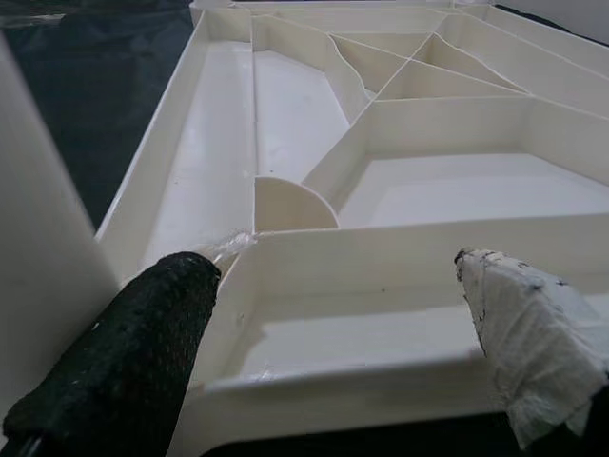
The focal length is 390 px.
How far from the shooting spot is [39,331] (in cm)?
6.4

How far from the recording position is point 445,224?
0.130 meters

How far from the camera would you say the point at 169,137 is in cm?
21.0

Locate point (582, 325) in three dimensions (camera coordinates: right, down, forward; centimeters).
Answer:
(4.5, 1.5, 6.3)

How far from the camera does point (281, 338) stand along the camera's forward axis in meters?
0.129

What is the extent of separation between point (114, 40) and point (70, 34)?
74 millimetres

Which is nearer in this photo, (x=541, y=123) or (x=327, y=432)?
(x=327, y=432)

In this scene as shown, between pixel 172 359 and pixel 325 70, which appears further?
pixel 325 70

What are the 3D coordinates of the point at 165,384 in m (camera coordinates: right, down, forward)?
(-0.024, 0.026, 0.066)

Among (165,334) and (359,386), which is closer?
(165,334)

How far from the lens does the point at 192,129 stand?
0.796 feet

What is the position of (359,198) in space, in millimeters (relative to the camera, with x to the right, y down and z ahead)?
(27, -16, 194)

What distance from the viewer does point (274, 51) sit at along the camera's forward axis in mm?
382

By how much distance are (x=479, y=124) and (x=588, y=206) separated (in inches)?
2.92

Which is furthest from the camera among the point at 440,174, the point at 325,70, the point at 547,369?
the point at 325,70

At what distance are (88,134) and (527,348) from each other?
0.926 feet

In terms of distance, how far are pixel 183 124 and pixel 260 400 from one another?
196mm

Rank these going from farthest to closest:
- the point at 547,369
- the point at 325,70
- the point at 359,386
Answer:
1. the point at 325,70
2. the point at 359,386
3. the point at 547,369

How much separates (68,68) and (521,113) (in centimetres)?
40.1

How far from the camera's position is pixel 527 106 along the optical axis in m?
0.231

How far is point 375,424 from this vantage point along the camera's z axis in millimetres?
102

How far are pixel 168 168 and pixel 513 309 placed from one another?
6.76 inches

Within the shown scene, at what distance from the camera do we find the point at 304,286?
0.140 metres
